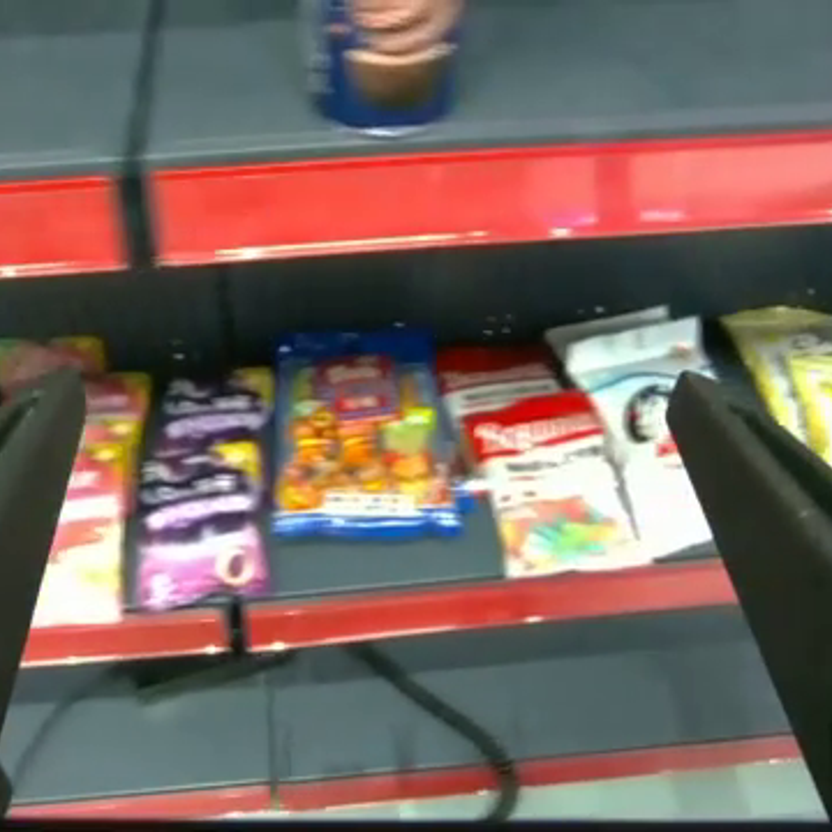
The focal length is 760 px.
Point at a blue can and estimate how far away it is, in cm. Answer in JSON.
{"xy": [384, 54], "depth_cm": 30.1}
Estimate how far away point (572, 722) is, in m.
0.970
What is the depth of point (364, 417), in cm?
71.6
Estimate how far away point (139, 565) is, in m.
0.652
